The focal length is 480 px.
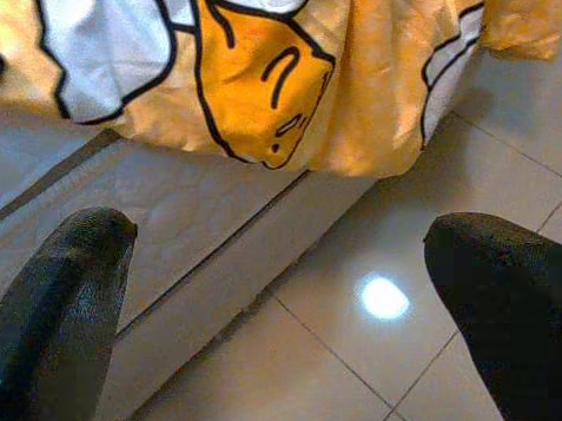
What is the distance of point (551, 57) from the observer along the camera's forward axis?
0.689 m

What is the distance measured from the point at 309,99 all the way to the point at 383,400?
0.529 meters

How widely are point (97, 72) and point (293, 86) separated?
150mm

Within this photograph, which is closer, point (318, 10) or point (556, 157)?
point (318, 10)

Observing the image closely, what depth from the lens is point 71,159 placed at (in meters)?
0.314

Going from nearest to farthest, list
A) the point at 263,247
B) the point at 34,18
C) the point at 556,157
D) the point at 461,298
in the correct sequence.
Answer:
1. the point at 461,298
2. the point at 34,18
3. the point at 263,247
4. the point at 556,157

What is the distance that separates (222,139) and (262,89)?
4.8 cm

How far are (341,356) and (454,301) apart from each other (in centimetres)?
70.6

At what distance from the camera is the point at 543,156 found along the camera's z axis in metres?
0.908

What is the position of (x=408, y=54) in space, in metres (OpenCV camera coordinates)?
(0.116, -0.142, 0.438)

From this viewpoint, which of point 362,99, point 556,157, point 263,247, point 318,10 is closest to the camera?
point 318,10

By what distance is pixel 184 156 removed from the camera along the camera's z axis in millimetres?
383

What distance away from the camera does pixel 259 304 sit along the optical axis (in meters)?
0.806

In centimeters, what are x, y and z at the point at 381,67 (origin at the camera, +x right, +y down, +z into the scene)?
(8.8, -12.6, 42.4)

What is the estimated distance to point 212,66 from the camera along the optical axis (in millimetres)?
322

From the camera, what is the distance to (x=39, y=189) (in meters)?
0.310

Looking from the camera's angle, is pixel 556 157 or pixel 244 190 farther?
pixel 556 157

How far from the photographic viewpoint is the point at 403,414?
73.1 centimetres

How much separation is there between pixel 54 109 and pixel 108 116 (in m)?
0.033

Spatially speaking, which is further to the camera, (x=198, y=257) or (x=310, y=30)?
(x=198, y=257)

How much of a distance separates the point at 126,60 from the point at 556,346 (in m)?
0.283

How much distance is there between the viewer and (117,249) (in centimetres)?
9.1

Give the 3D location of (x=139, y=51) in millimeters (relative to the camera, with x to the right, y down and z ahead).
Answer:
(-90, -101, 293)
